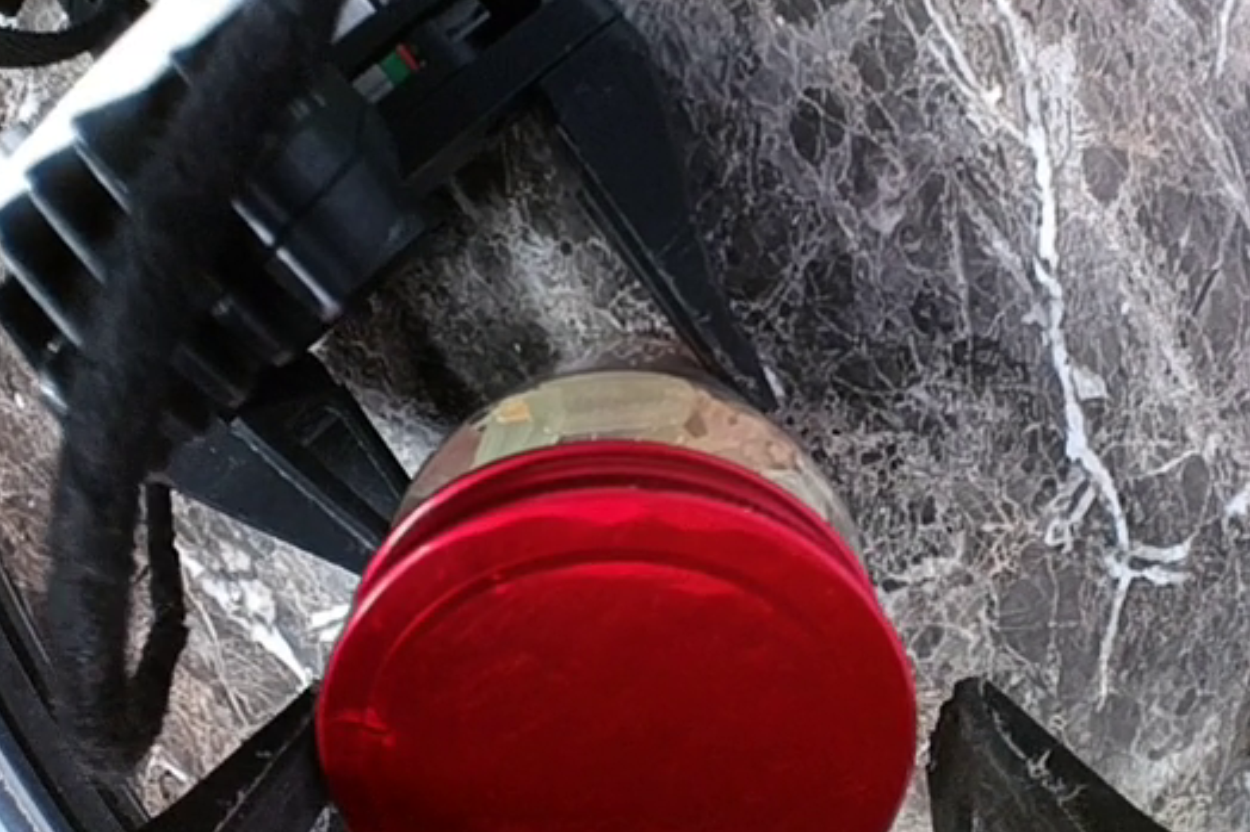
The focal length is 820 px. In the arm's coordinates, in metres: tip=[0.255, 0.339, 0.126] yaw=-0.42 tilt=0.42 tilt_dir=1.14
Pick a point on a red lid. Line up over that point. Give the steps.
Red lid: pixel (616, 673)
Going straight down, the gripper lands at: (648, 733)
Error right in the picture ≈ -0.003 m
Error up in the picture ≈ 0.018 m
Picture right, in the arm's axes = (cos(yaw), sin(yaw)) = (cos(-0.42), sin(-0.42)) = (0.913, -0.408)
Picture up, in the arm's axes = (-sin(yaw), cos(yaw)) = (0.408, 0.913)
Move = error right × picture right + error up × picture up = -0.003 × (0.913, -0.408) + 0.018 × (0.408, 0.913) = (0.005, 0.018) m
New position = tip + move = (0.255, 0.339) + (0.005, 0.018) = (0.260, 0.357) m
Distance to move = √(0.005² + 0.018²) = 0.019 m
Lined up to begin with (within 0.02 m)? 0.019 < 0.02, so yes
